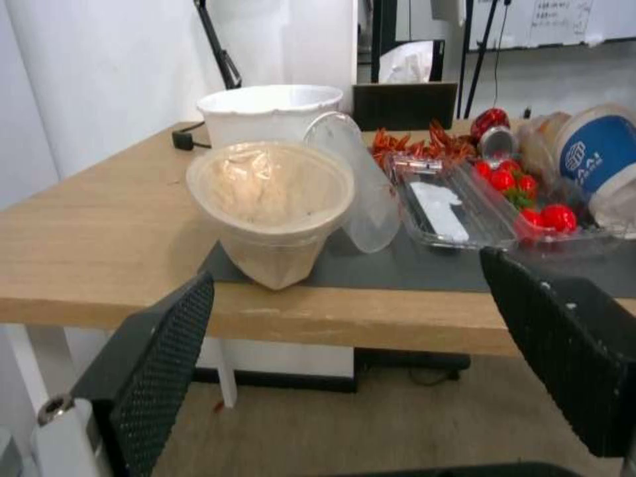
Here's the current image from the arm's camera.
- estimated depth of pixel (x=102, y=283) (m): 0.289
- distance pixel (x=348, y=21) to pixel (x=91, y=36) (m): 0.649
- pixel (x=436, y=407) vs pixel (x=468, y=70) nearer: pixel (x=436, y=407)
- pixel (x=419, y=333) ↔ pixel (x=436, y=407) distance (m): 0.951
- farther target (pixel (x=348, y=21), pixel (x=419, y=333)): pixel (x=348, y=21)
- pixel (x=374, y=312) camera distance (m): 0.247
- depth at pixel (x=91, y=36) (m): 0.804
